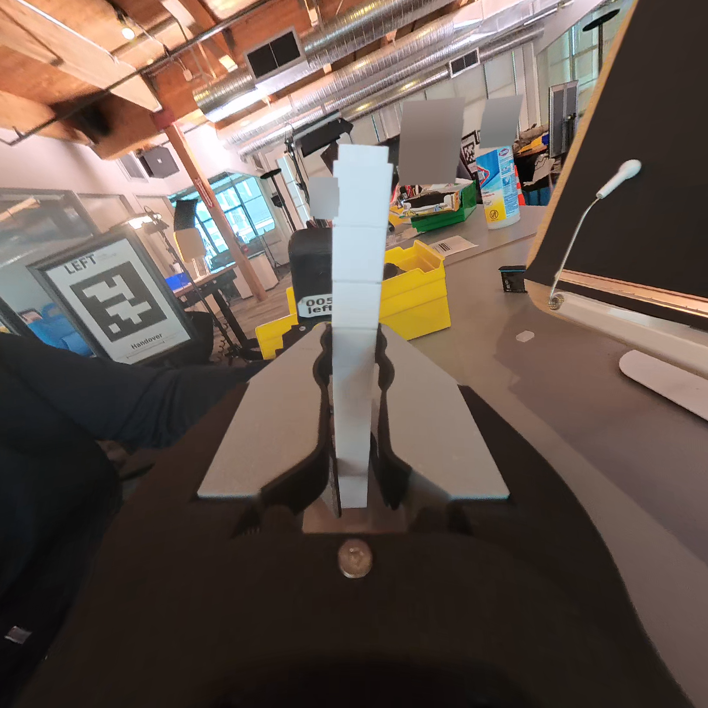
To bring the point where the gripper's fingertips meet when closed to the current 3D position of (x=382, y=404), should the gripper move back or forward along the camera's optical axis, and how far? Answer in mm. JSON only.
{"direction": "back", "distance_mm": 64}

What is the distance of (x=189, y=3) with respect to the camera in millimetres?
2919

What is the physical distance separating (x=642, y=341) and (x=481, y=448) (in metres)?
0.148

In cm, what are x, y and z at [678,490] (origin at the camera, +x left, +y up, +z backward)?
(-18.7, -7.9, -17.2)

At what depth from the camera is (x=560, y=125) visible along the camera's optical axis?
1.537m

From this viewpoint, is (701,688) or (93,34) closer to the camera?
(701,688)

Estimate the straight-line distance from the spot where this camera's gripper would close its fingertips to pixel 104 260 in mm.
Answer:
806

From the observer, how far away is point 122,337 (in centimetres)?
74.2

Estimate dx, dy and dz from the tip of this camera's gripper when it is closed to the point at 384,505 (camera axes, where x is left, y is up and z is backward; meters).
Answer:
(-0.024, -0.131, -0.076)

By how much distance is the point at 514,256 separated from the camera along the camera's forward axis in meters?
0.599

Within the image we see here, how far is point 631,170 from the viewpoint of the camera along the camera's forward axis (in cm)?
18.5

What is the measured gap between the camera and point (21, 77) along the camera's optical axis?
3223 mm

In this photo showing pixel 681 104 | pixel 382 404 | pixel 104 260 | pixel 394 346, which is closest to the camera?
pixel 382 404

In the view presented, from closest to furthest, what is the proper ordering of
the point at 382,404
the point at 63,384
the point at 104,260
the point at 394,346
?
the point at 382,404 < the point at 394,346 < the point at 63,384 < the point at 104,260

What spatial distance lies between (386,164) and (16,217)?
5234mm

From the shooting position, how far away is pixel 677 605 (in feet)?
0.443

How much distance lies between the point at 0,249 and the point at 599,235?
5061mm

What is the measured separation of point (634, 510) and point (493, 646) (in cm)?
19.9

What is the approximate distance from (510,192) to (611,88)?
0.648m

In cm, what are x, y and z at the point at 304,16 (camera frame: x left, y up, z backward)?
(63.8, 438.1, -385.1)

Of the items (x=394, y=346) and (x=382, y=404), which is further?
(x=394, y=346)

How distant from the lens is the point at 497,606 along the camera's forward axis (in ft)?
0.146

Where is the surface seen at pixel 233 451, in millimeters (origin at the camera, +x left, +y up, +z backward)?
(29, -24, -72)

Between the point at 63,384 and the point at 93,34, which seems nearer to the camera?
the point at 63,384

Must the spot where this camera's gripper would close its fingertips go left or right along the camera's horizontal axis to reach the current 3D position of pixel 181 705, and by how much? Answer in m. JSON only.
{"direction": "left", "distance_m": 0.020}

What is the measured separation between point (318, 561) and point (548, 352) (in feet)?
1.122

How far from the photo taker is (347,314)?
0.122 m
